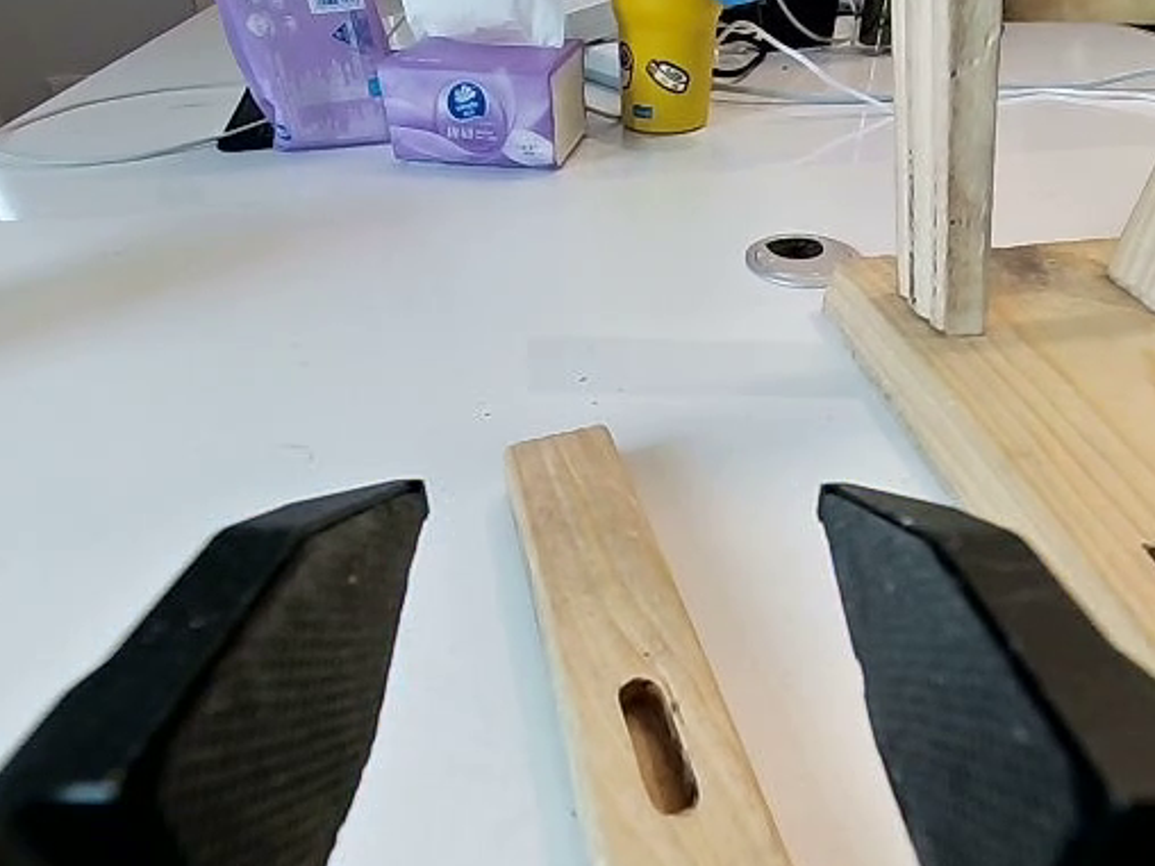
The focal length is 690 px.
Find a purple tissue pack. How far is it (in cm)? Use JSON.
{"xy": [298, 7], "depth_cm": 44.5}
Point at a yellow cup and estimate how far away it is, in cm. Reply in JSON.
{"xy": [669, 12], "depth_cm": 46.8}
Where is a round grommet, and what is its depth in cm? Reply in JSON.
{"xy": [785, 257], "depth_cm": 34.3}
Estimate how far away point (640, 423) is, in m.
0.249
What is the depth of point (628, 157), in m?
0.481
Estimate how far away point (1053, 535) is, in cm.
18.0
